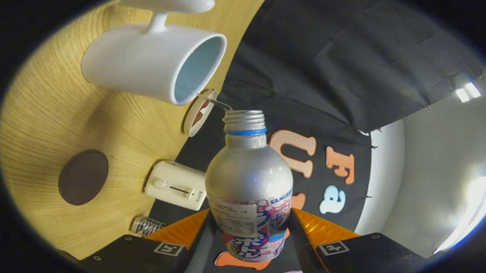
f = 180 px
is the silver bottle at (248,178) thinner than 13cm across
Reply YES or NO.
YES
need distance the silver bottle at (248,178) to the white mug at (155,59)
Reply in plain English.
Approximately 8.9cm.
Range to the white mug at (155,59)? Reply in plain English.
It's roughly 6.6cm from the lens.
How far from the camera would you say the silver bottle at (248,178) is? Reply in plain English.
Somewhere near 10.1cm.
